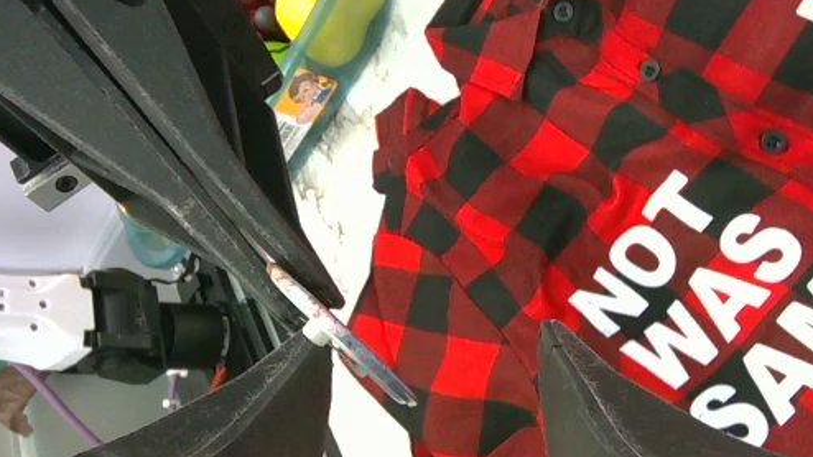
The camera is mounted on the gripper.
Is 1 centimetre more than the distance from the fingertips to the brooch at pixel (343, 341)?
no

